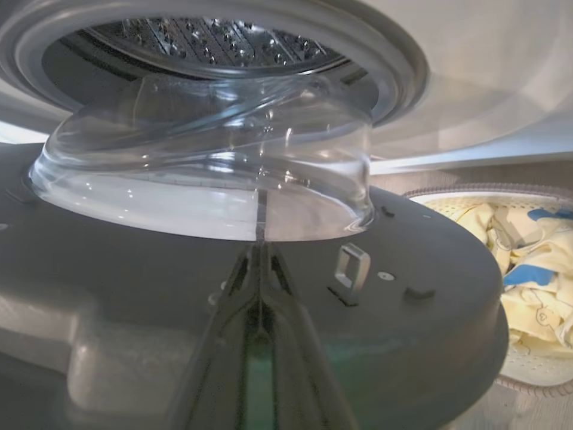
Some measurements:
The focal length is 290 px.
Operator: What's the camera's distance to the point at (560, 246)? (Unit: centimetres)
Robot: 36.4cm
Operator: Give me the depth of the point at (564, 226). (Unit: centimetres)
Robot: 37.3cm
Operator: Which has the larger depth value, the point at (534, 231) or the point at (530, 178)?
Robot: the point at (534, 231)
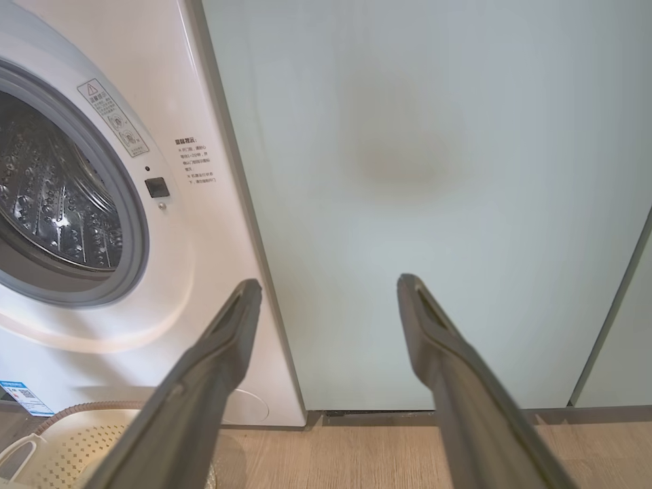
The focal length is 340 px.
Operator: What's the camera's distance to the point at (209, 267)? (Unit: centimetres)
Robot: 41.5cm
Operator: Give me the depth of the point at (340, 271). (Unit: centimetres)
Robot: 40.5cm
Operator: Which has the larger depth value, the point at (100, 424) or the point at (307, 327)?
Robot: the point at (100, 424)
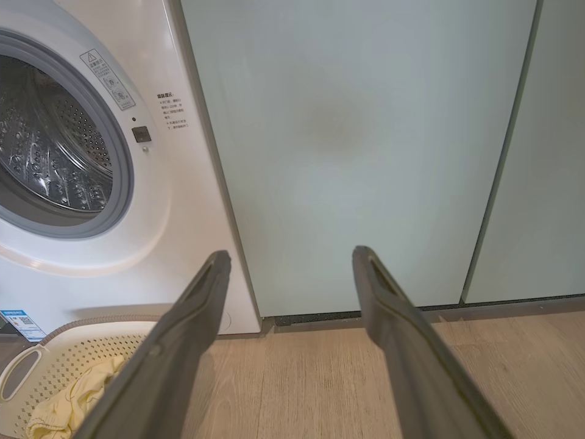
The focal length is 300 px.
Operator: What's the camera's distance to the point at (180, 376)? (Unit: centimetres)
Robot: 7.0cm
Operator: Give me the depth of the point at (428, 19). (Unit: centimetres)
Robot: 35.1cm
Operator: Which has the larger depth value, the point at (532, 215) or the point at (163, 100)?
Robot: the point at (532, 215)
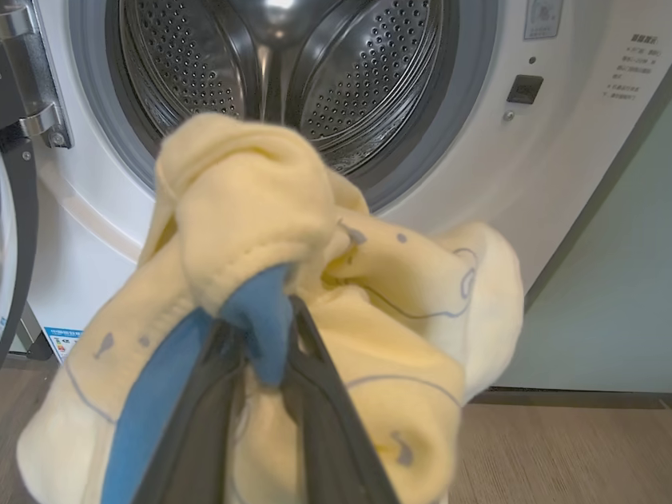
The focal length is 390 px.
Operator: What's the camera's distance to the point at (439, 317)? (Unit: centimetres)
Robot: 13.4cm
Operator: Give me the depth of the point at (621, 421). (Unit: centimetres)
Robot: 71.9cm
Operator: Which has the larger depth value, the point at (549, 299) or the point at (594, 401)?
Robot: the point at (594, 401)
